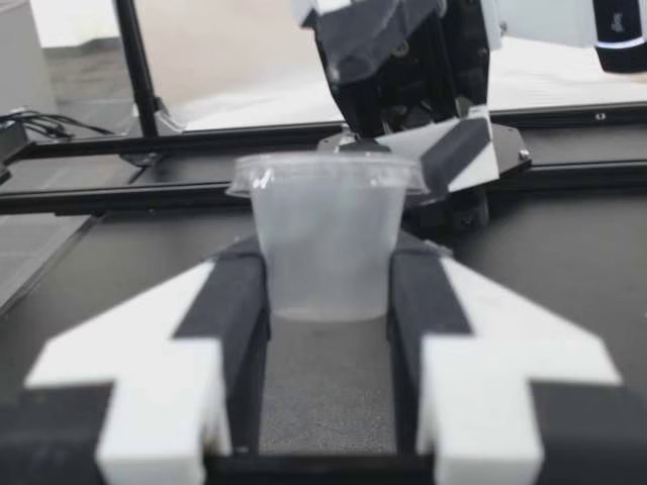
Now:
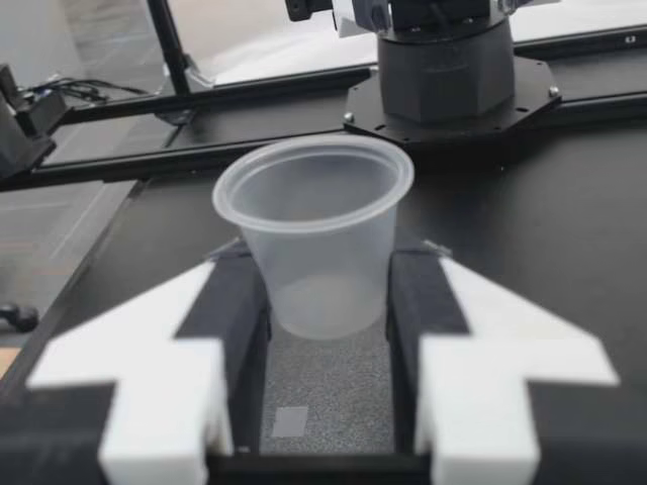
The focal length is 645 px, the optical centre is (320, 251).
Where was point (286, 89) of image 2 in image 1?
[256, 140]
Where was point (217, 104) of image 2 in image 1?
[185, 150]
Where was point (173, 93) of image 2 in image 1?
[140, 135]
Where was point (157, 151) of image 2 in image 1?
[118, 186]
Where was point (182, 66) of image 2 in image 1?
[152, 108]
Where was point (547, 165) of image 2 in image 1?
[516, 223]
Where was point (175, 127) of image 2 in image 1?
[139, 169]
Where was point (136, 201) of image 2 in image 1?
[86, 236]
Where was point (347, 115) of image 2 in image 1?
hidden
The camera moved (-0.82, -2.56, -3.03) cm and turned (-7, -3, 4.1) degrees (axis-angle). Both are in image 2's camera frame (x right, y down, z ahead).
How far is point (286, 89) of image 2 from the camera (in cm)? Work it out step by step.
Match in image 1: (256, 140)
Lens distortion: small
Without the rotation = (256, 140) rotated by (7, 3, -4.1) degrees = (278, 61)
Shift in y = 61 - 89 = -28 px
Pixels from centre = 61 - 251 = -190 px
Depth = (focal length * move down - pixels from centre * move ahead) / shift = (645 * (-2.56) - (-190) * (-3.03)) / (-28) = (-1651.2 - 575.7) / (-28) = -2226.9 / (-28) = 79.5 cm
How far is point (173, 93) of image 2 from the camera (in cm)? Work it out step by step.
Match in image 1: (140, 135)
Lens distortion: small
Without the rotation = (140, 135) rotated by (7, 3, -4.1) degrees = (161, 66)
Shift in y = 66 - 93 = -27 px
Pixels from centre = 66 - 251 = -185 px
Depth = (focal length * move down - pixels from centre * move ahead) / shift = (645 * (-2.56) - (-185) * (-3.03)) / (-27) = (-1651.2 - 560.55) / (-27) = -2211.75 / (-27) = 81.9 cm
